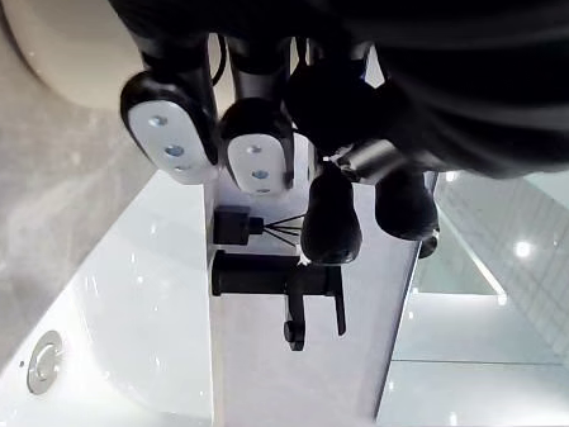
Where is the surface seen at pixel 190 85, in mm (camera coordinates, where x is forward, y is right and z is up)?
(85, -20, 28)

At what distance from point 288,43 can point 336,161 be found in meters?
0.030

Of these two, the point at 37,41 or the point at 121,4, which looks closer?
the point at 121,4

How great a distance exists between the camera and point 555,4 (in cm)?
4.4

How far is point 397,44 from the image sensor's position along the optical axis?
5.8 centimetres

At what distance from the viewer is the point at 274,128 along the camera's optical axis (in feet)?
0.297

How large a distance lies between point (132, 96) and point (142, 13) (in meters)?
0.022

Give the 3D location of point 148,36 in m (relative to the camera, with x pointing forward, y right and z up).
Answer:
(0.073, -0.025, 0.033)

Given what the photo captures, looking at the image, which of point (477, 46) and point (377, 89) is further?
point (377, 89)

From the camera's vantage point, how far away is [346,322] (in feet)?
2.431

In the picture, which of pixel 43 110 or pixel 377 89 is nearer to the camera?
pixel 377 89

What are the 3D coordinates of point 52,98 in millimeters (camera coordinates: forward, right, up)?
(135, -77, 39)

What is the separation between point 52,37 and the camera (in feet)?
0.414

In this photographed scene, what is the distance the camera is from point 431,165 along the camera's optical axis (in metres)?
0.079

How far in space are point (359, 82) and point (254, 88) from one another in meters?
0.025

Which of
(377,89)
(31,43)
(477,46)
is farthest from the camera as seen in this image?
(31,43)

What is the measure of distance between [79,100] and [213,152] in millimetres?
79

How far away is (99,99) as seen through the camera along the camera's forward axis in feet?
0.530

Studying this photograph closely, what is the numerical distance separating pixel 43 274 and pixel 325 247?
0.101 meters

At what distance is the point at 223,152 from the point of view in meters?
0.099

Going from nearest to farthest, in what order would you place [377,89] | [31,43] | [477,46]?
[477,46], [377,89], [31,43]

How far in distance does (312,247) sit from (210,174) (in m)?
0.036

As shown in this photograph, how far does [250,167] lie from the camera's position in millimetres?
103
